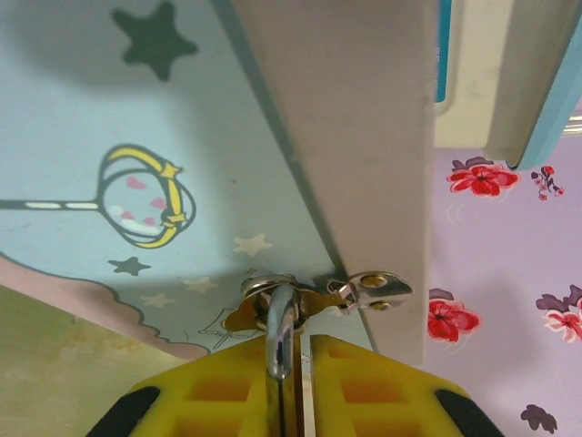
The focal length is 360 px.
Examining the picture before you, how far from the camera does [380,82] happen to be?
0.042 meters

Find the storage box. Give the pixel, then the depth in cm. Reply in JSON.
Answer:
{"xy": [509, 74], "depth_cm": 18.6}

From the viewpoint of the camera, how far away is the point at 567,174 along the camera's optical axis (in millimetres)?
634

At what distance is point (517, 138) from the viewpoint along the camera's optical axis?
0.219m

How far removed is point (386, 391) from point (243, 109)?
2.28 inches

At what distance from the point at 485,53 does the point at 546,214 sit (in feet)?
1.844

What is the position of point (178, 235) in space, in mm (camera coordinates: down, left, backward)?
(3, 21, -65)

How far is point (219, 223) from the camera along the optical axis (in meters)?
0.063

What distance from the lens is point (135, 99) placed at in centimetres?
4.5

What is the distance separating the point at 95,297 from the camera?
3.19 inches

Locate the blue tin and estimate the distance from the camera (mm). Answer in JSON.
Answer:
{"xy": [137, 137], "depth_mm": 49}

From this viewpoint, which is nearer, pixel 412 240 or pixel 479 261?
pixel 412 240

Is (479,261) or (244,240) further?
(479,261)

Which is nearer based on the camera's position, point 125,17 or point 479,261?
point 125,17

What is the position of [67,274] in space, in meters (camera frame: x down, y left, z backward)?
(0.012, 0.047, -0.074)

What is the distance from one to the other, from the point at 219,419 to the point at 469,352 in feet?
2.013

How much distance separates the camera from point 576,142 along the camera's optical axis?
651 mm

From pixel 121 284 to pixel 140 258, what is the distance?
0.012m

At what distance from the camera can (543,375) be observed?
0.524 metres
